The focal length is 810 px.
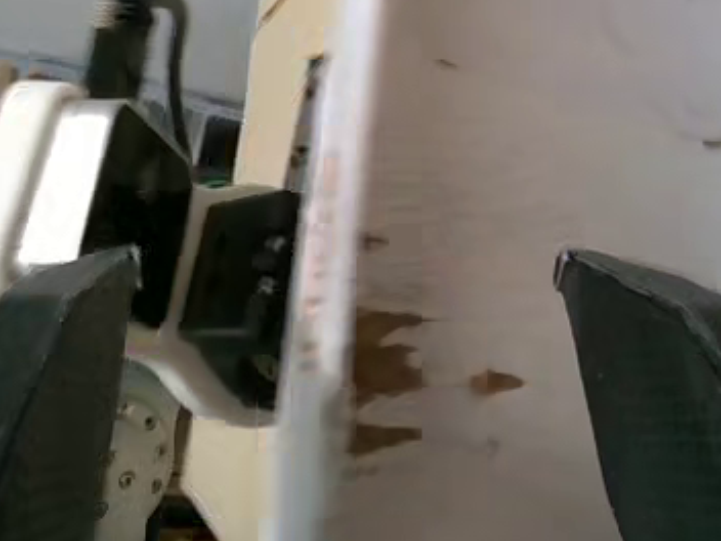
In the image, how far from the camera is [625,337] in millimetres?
88

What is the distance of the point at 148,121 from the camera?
14.9 centimetres

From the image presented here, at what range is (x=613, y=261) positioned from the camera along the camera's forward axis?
3.83 inches

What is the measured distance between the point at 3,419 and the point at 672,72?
0.123 m

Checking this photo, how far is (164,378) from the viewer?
0.191 meters

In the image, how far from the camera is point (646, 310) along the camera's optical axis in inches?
3.25

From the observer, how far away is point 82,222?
0.130 m

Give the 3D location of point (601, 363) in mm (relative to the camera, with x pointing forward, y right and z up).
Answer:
(95, 27, -10)

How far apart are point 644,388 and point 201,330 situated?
0.372ft

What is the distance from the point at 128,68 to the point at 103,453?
0.101 m

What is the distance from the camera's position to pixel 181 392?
0.631 feet

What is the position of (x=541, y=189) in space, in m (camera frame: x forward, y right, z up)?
(0.131, 0.029, 0.013)

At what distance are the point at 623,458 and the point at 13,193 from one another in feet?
0.338

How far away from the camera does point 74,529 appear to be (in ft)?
0.238

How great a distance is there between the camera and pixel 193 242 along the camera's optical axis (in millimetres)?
182

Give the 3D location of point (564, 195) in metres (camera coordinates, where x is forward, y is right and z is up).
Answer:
(0.132, 0.032, 0.012)
